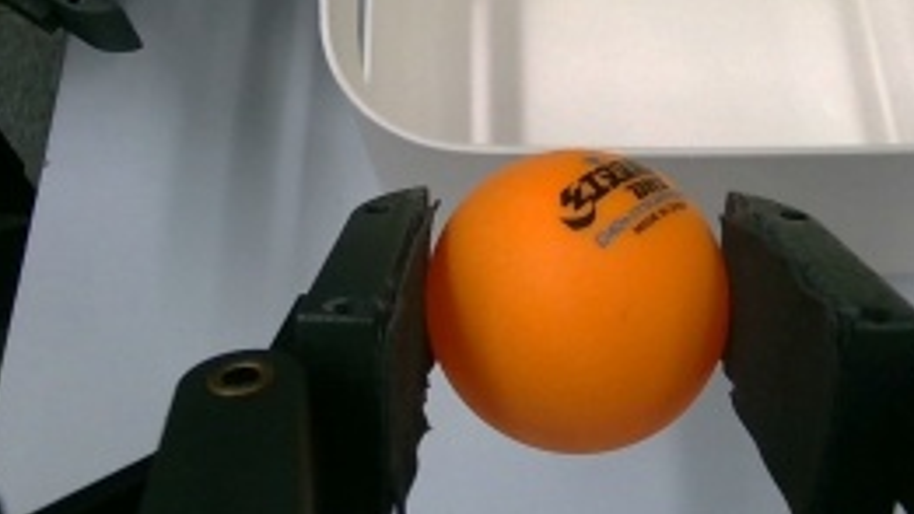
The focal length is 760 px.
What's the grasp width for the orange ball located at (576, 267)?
It's about 3.2 cm across.
